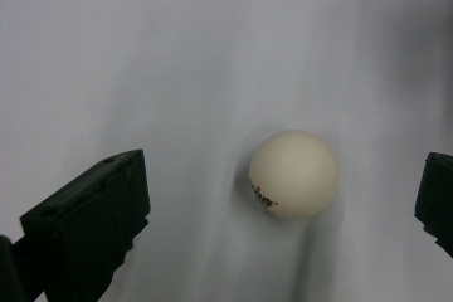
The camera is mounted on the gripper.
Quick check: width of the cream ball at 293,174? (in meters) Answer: 0.038 meters
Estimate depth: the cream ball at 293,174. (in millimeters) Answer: 107 millimeters
